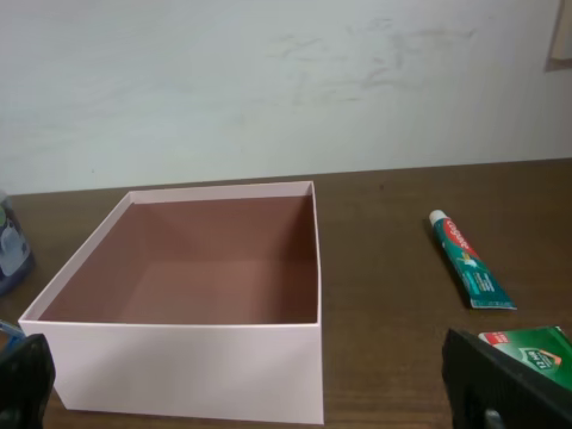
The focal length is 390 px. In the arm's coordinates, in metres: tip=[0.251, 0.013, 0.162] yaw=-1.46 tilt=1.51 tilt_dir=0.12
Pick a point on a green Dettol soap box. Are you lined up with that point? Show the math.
Green Dettol soap box: pixel (541, 347)
Spot straight below the gripper: below the picture
Error right in the picture ≈ 0.185 m
Error up in the picture ≈ 0.116 m
Picture right, in the arm's axes = (cos(yaw), sin(yaw)) = (cos(-1.46), sin(-1.46)) = (0.111, -0.994)
Picture up, in the arm's axes = (-sin(yaw), cos(yaw)) = (0.994, 0.111)
Move = error right × picture right + error up × picture up = 0.185 × (0.111, -0.994) + 0.116 × (0.994, 0.111) = (0.136, -0.171) m
New position = tip + move = (0.251, 0.013) + (0.136, -0.171) = (0.387, -0.158) m
Distance to move = √(0.136² + (-0.171)²) = 0.218 m
Lined up (within 0.02 m)? 0.218 ≥ 0.02, so no
